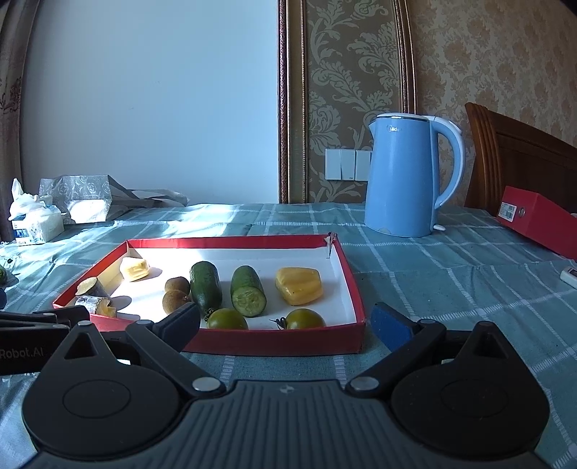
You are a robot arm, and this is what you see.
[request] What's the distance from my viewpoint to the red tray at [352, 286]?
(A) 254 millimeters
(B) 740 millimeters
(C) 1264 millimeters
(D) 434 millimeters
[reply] A
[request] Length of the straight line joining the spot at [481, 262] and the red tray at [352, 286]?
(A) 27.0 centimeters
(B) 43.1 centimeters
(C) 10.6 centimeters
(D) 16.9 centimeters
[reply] A
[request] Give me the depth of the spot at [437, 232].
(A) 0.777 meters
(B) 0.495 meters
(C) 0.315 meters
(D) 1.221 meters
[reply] B
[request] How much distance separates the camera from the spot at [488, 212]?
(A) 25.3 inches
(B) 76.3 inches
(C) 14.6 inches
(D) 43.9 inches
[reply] A
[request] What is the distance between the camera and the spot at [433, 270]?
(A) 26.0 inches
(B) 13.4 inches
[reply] B
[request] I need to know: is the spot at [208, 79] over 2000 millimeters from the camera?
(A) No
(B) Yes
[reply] A
